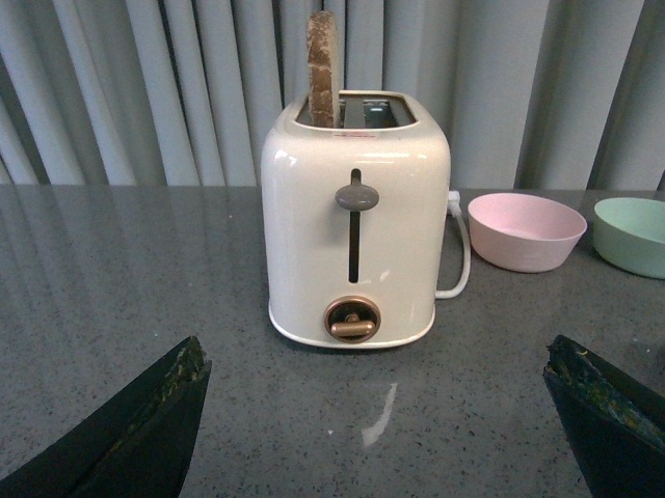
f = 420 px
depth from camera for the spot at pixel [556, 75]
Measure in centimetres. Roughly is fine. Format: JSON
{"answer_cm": 57}
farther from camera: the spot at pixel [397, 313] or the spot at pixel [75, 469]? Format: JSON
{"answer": "spot at pixel [397, 313]"}
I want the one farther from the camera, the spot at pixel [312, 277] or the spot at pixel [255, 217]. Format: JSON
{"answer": "spot at pixel [255, 217]"}
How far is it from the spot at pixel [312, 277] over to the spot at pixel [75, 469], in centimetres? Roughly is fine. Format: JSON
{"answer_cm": 21}
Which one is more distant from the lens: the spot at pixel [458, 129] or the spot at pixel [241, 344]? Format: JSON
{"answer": "spot at pixel [458, 129]"}
